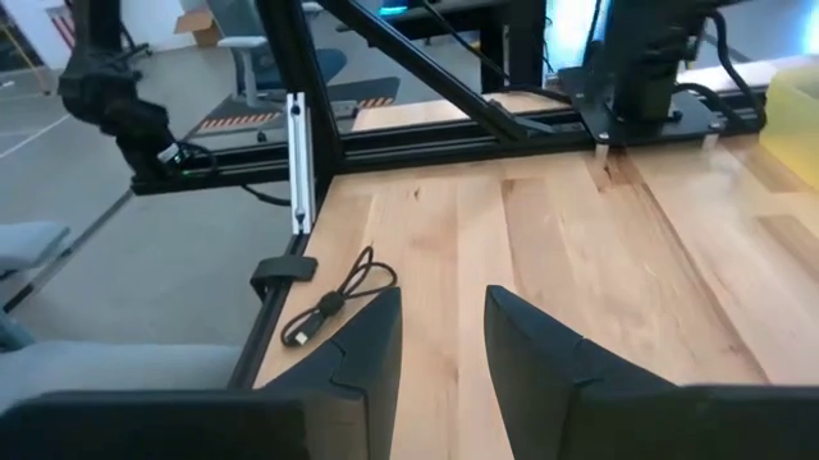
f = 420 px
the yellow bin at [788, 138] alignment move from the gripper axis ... right 13.3 in, up 0.2 in
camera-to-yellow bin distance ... 14.7 in
